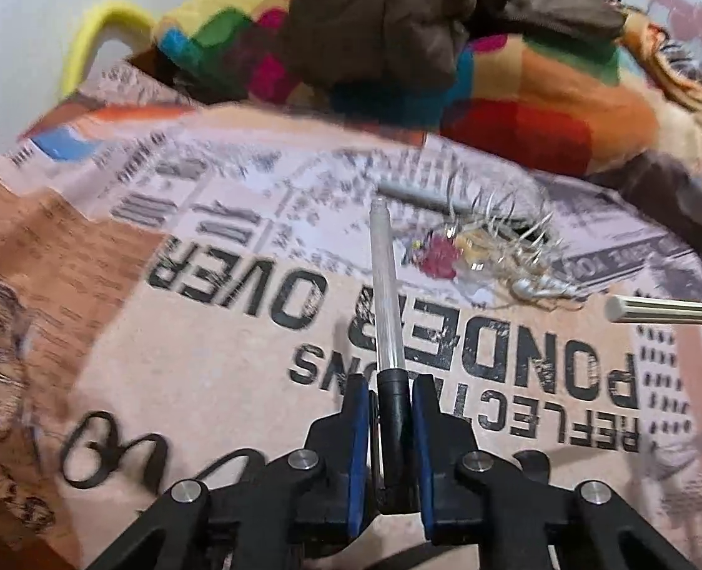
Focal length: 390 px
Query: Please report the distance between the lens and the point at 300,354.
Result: 0.199 metres
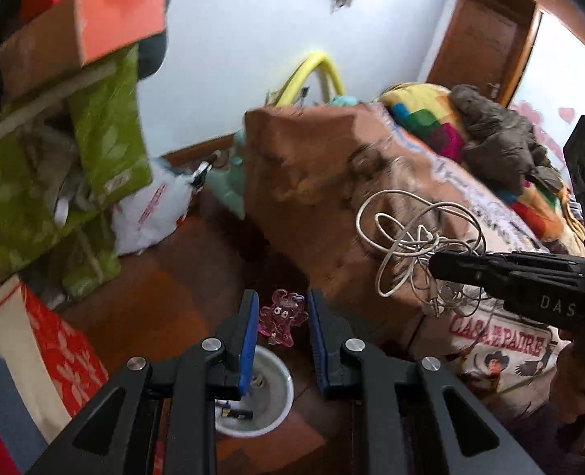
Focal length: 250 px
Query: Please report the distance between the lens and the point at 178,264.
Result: 0.704 metres
